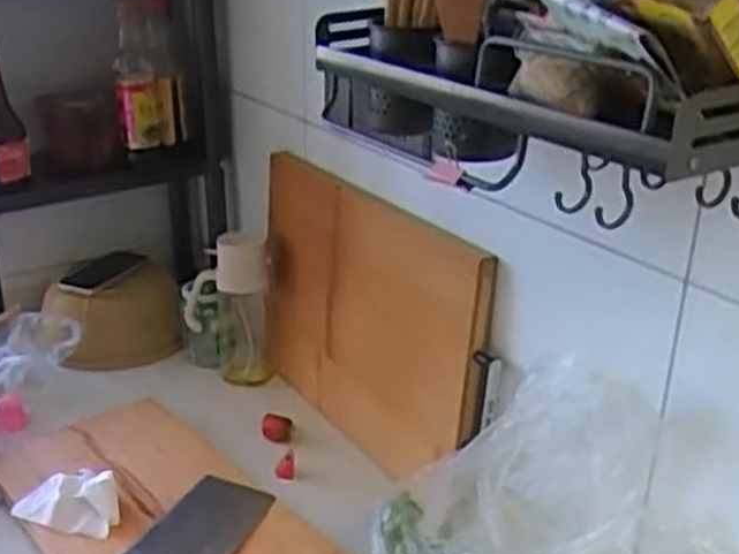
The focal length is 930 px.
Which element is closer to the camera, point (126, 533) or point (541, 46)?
point (541, 46)

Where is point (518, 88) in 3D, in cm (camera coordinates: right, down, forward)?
(10.3, -13.3, 68.0)

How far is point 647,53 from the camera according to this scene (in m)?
0.556

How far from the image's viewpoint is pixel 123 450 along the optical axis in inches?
43.70

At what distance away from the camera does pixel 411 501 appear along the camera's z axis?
930 millimetres

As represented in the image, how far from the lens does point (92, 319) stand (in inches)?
54.42

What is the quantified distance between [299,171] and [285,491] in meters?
0.427

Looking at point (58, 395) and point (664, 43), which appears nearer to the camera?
point (664, 43)

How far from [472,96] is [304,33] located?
18.63 inches

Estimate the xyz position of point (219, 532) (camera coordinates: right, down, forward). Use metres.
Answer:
(-0.157, 0.270, 0.959)

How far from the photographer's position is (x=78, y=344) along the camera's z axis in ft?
4.582

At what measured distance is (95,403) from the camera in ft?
4.201

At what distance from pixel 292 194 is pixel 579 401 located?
1.788ft

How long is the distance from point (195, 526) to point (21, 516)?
0.201m

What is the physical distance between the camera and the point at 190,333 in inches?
53.66

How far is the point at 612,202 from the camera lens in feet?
2.176

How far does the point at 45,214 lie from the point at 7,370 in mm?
254

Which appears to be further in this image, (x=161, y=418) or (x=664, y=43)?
(x=161, y=418)

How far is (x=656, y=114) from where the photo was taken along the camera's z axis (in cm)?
57.3

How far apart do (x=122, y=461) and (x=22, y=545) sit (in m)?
0.164

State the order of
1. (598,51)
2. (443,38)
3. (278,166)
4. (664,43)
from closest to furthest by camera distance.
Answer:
1. (664,43)
2. (598,51)
3. (443,38)
4. (278,166)

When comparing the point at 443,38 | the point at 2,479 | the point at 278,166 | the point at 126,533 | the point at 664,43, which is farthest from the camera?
the point at 278,166

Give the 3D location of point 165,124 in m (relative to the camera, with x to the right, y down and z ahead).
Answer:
(-0.295, -0.220, 1.326)
